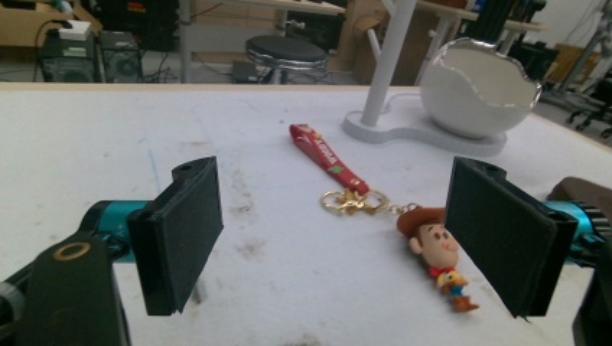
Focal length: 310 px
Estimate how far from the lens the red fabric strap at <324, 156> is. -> ~30.1 cm
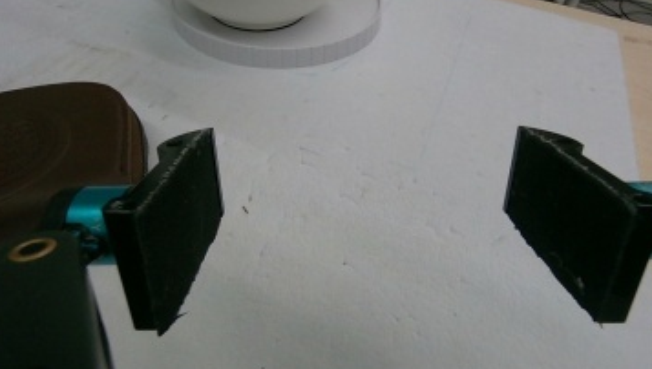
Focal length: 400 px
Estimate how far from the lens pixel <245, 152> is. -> ~22.0 cm
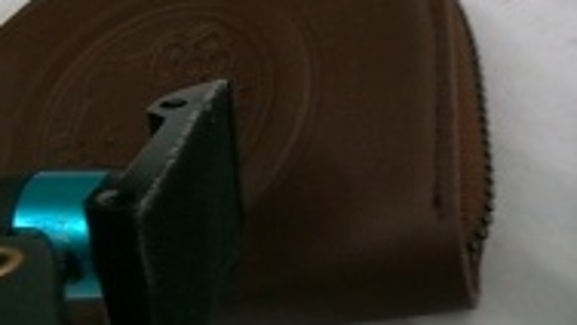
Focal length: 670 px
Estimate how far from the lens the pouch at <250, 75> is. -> ~12.0 cm
